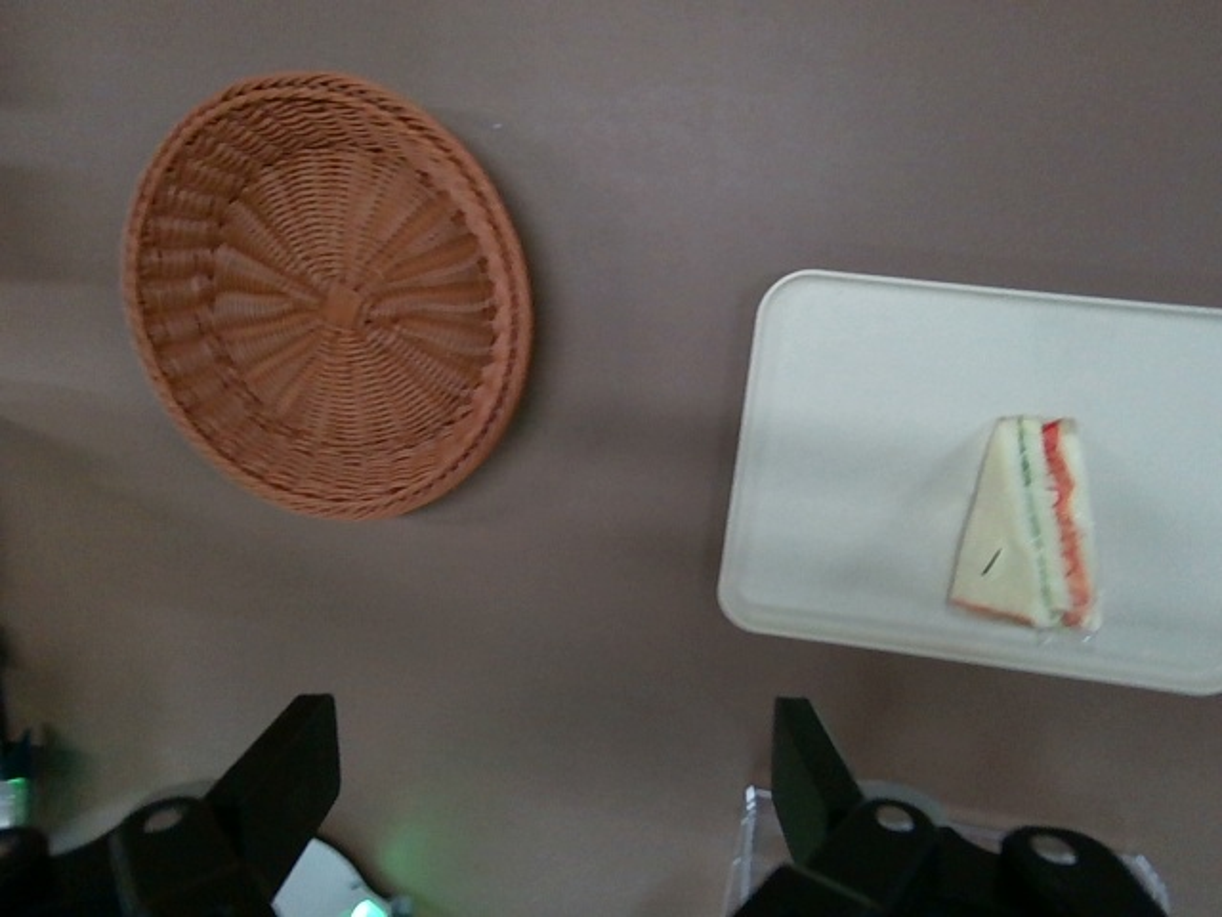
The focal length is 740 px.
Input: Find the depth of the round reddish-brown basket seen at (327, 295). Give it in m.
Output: 0.532
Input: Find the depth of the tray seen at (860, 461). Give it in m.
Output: 0.522
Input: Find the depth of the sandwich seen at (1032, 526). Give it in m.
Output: 0.509
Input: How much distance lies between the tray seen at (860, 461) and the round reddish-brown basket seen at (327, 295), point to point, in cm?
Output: 39.9
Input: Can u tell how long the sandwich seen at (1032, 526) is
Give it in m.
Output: 0.145
